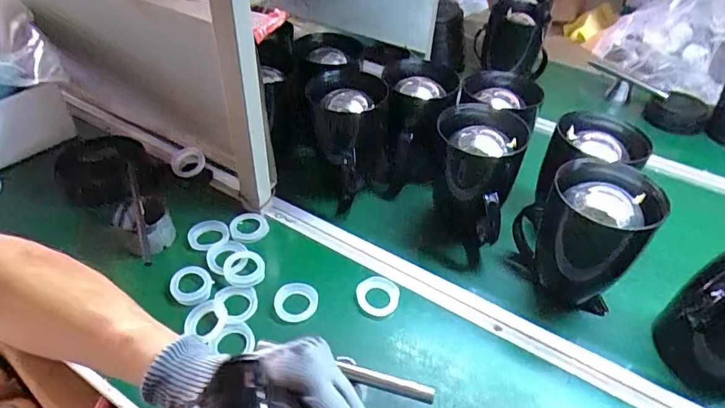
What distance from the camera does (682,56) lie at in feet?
5.399

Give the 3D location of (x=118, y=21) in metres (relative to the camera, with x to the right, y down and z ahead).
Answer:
(-0.433, -0.323, 0.832)

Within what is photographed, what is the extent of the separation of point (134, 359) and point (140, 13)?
66.7cm

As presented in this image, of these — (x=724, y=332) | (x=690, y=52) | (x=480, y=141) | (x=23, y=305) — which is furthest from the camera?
(x=690, y=52)

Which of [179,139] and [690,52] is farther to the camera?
[690,52]

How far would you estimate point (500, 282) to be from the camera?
70.4cm

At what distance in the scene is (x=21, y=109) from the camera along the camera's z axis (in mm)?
889

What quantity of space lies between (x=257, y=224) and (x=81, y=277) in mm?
404

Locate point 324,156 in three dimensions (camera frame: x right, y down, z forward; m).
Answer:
(-0.067, -0.085, 0.832)

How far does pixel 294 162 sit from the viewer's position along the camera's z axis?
87.9cm

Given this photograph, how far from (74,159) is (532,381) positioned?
0.885 metres

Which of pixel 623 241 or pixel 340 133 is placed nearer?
pixel 623 241

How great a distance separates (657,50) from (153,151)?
173.2 cm

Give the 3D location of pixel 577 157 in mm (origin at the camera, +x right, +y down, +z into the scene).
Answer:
(287, -62, 627)

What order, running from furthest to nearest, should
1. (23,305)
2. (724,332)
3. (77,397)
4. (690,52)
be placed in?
(690,52) → (77,397) → (724,332) → (23,305)

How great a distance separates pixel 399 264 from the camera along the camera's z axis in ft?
2.338

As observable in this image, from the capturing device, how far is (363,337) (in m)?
0.622

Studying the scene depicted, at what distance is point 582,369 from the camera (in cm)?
60.7

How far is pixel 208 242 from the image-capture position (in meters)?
0.718

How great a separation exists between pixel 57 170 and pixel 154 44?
13.31 inches

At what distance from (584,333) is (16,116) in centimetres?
106.1

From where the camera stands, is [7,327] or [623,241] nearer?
[7,327]

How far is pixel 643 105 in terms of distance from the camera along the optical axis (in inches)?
43.56
